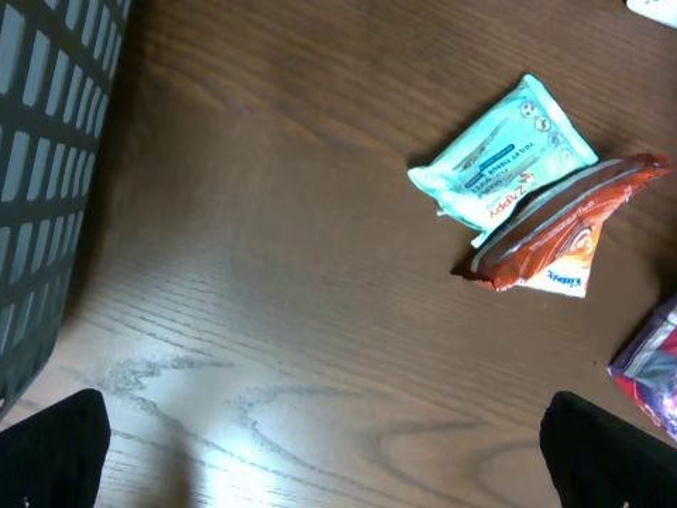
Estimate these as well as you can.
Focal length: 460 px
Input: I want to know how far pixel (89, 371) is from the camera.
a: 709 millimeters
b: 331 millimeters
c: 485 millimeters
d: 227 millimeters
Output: b
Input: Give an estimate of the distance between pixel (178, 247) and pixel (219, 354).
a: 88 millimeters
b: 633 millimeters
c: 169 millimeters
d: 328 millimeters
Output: a
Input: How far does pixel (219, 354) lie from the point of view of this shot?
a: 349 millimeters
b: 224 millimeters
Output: a
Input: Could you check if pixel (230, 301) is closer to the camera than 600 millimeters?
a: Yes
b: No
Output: a
